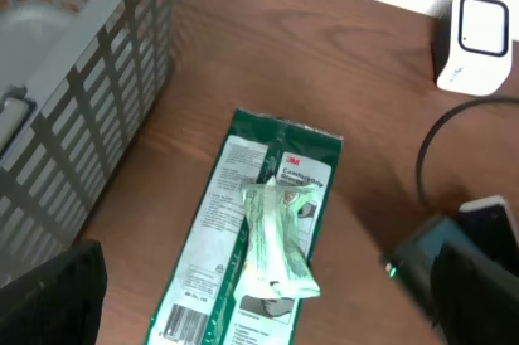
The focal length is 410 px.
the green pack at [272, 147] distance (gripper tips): 0.403 meters
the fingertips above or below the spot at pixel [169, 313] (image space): above
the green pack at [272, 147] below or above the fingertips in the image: above
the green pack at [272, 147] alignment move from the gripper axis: 0.008 meters right, then 0.179 meters down
